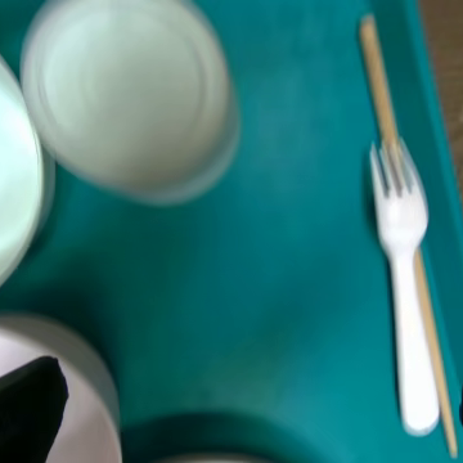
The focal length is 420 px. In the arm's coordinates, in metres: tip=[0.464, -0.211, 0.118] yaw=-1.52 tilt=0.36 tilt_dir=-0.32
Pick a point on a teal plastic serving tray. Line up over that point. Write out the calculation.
Teal plastic serving tray: pixel (221, 291)
Spot straight below the gripper: (232, 270)
Error right in the picture ~ -0.006 m
Error up in the picture ~ -0.011 m
Picture right, in the arm's axes = (cos(yaw), sin(yaw)) = (cos(-1.52), sin(-1.52)) = (0.051, -0.999)
Picture up, in the arm's axes = (-sin(yaw), cos(yaw)) = (0.999, 0.051)
Move = error right * picture right + error up * picture up = -0.006 * (0.051, -0.999) + (-0.011) * (0.999, 0.051) = (-0.011, 0.005) m
New position = tip + move = (0.464, -0.211) + (-0.011, 0.005) = (0.453, -0.206) m
Distance to move = sqrt((-0.011)**2 + 0.005**2) = 0.012 m
Lined up before moving (within 0.02 m)? 0.012 < 0.02, so yes
